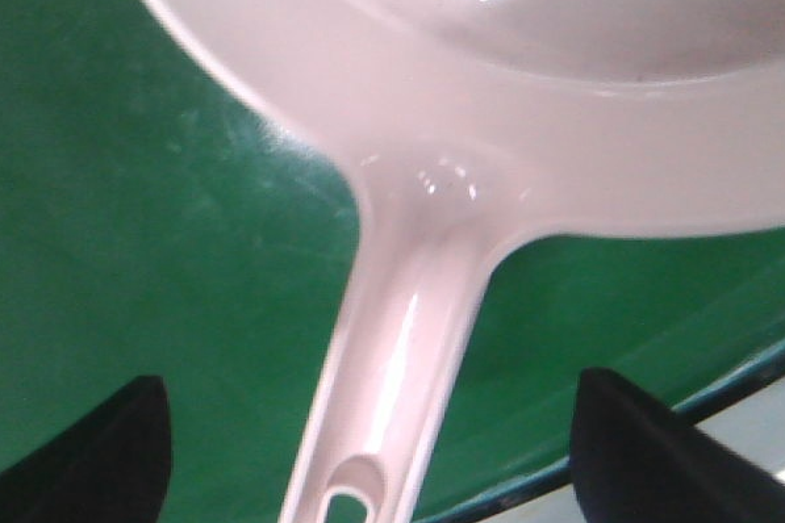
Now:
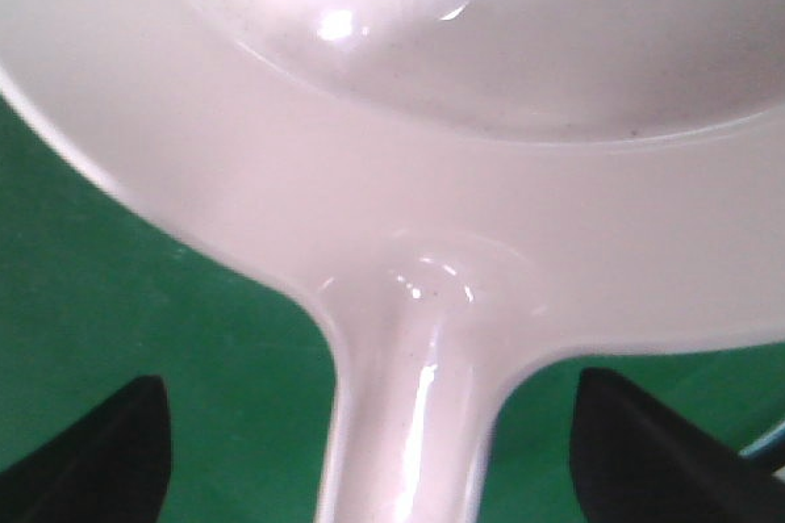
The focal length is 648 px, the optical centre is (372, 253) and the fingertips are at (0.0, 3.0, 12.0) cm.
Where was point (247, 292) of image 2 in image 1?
[281, 195]
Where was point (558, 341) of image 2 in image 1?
[539, 220]
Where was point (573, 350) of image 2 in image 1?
[552, 228]
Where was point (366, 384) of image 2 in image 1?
[383, 257]
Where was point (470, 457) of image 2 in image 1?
[456, 327]
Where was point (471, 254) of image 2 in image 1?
[479, 159]
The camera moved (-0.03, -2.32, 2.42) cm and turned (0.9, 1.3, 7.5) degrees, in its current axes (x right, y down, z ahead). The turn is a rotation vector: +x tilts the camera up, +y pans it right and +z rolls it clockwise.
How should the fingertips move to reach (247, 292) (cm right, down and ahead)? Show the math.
Same point in image 1: (281, 195)
Lens distortion: small
Corrected for the turn = (281, 195) rotated by (-0.9, -1.3, -7.5) degrees = (260, 218)
Disparity in y = 218 − 292 = -74 px
Pixels from centre = 218 − 253 = -35 px
Depth = (focal length × move down − pixels from centre × move ahead) ÷ disparity = (648 × (-2.32) − (-35) × 2.42) ÷ (-74) = (-1503.36 − (-84.7)) ÷ (-74) = -1418.66 ÷ (-74) = 19.2 cm
Right of the camera = (x − centre x) × depth ÷ focal length = (247 − 372) × 19.2 ÷ 648 = -3.7 cm
Down from the camera = (y − centre y) × depth ÷ focal length = (292 − 253) × 19.2 ÷ 648 = 1.2 cm
From the fingertips = (right, down, depth) − fingertips = (-3.7, 1.2, 19.2) − (0.0, 3.0, 12.0) = (-3.7, -1.8, 7.2) cm
Between the fingers? no
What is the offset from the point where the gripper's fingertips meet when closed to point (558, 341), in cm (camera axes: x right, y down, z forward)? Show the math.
Same point in image 1: (539, 220)
Lens distortion: small
Corrected for the turn = (539, 220) rotated by (-0.9, -1.3, -7.5) degrees = (518, 210)
Disparity in y = 210 − 341 = -131 px
Pixels from centre = 210 − 253 = -43 px
Depth = (focal length × move down − pixels from centre × move ahead) ÷ disparity = (648 × (-2.32) − (-43) × 2.42) ÷ (-131) = (-1503.36 − (-104.06)) ÷ (-131) = -1399.3 ÷ (-131) = 10.7 cm
Right of the camera = (x − centre x) × depth ÷ focal length = (558 − 372) × 10.7 ÷ 648 = 3.1 cm
Down from the camera = (y − centre y) × depth ÷ focal length = (341 − 253) × 10.7 ÷ 648 = 1.5 cm
From the fingertips = (right, down, depth) − fingertips = (3.1, 1.5, 10.7) − (0.0, 3.0, 12.0) = (3.1, -1.5, -1.3) cm
Between the fingers? no
